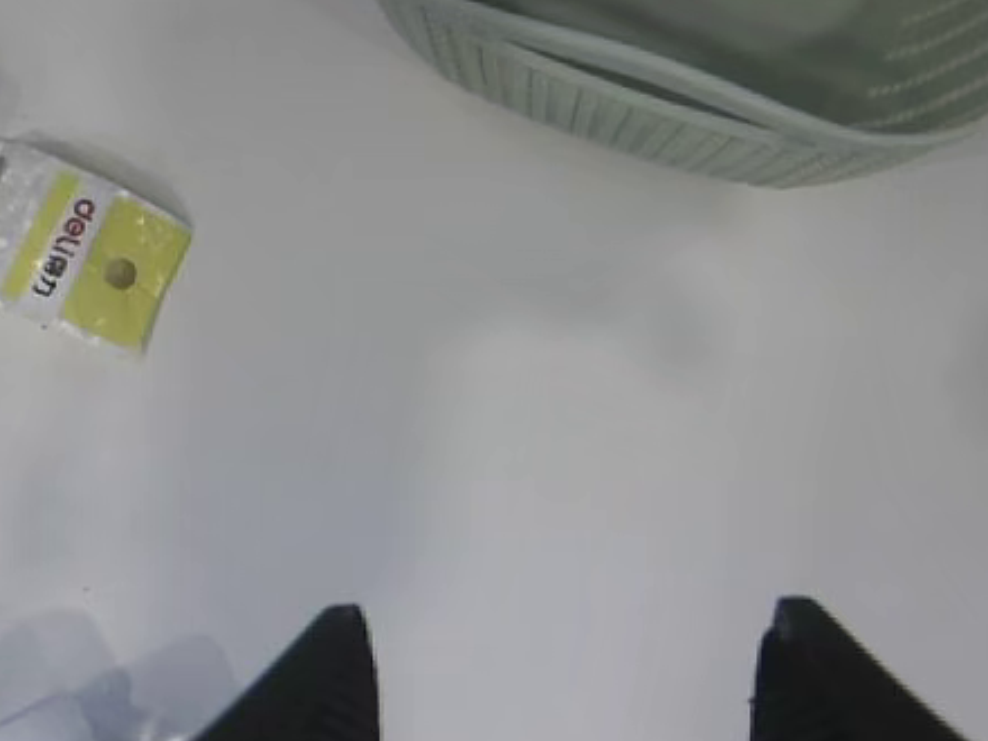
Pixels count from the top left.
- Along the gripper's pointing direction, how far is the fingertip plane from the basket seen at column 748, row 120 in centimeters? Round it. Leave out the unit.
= 10
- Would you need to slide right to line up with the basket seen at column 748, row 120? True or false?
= true
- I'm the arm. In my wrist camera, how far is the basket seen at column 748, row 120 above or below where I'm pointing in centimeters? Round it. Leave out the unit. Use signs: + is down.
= -4
